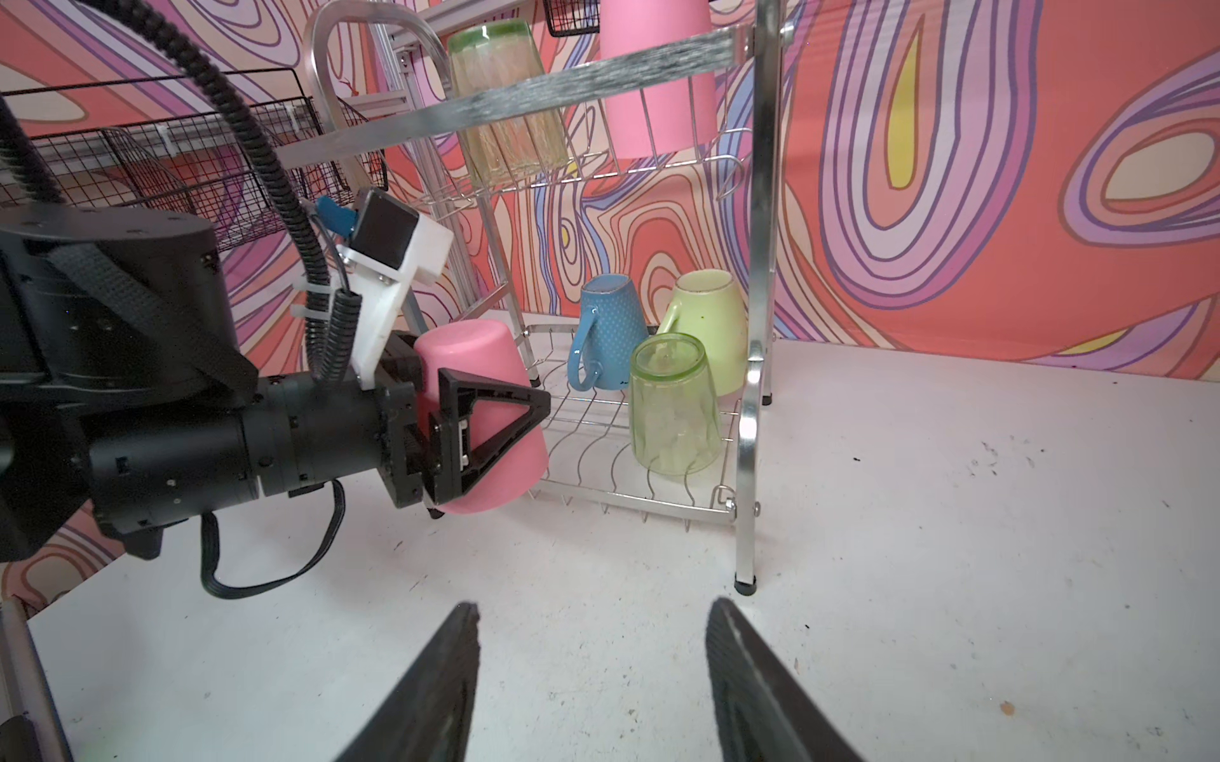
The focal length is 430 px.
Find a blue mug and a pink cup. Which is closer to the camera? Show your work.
Blue mug: pixel (612, 329), depth: about 44.6 cm
Pink cup: pixel (467, 345), depth: about 25.2 cm
Compare the depths: 25.2 < 44.6
Closer: pink cup
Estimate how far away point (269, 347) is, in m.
0.652
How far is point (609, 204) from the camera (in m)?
0.690
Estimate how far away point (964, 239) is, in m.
0.478
